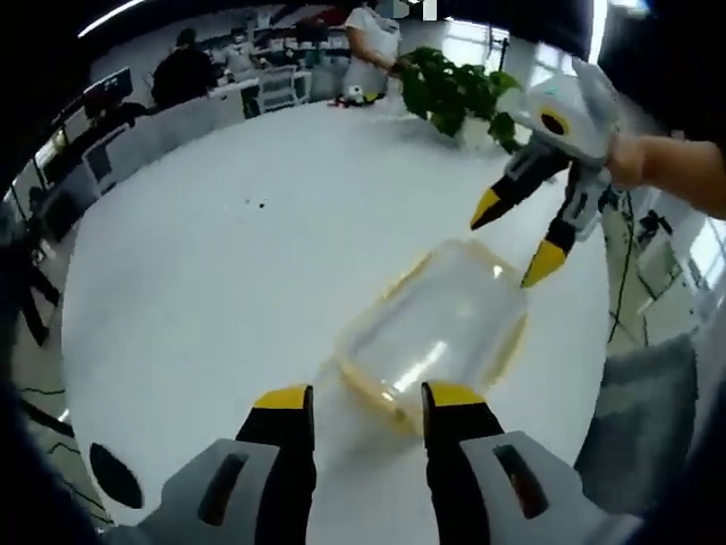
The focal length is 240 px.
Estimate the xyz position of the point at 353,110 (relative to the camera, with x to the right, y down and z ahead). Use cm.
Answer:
(-6.0, -60.9, 75.4)

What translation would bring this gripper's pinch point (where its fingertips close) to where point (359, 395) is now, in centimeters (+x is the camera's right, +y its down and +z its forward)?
(-0.7, 6.1, 7.6)

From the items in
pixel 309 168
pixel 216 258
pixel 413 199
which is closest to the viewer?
pixel 216 258

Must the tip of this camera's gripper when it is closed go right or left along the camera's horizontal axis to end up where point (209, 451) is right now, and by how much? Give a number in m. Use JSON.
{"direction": "left", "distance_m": 0.047}

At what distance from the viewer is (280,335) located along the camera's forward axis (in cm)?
22.9

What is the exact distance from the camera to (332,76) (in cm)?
207.5

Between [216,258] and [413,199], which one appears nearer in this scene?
[216,258]

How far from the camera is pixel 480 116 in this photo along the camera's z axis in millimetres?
498

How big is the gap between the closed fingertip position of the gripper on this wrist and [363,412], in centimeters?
10.0

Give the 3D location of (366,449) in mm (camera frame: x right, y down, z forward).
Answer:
(-2, 153, 170)

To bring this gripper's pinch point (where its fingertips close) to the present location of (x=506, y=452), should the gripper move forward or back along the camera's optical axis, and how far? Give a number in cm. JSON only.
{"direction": "back", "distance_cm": 7.9}

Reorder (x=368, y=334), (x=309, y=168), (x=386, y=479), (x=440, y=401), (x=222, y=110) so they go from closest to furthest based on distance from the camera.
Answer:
1. (x=440, y=401)
2. (x=386, y=479)
3. (x=368, y=334)
4. (x=309, y=168)
5. (x=222, y=110)

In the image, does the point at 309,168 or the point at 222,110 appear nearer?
the point at 309,168

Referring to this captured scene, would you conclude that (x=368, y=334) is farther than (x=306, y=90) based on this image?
No

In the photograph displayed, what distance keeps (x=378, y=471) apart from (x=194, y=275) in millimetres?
311

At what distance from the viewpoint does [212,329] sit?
0.721 ft

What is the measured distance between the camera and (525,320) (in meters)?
0.26

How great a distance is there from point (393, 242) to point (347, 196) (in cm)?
12.2

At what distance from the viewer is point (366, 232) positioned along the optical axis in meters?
0.33

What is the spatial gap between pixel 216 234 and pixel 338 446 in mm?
323

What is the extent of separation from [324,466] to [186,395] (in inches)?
6.09

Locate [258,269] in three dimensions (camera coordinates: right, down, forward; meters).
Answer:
(-0.137, -0.005, 0.275)

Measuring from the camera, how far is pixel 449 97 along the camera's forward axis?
465 millimetres

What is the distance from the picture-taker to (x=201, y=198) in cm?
36.4

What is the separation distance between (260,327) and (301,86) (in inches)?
116.10

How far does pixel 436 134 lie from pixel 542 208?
1.328ft

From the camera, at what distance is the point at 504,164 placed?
593 millimetres
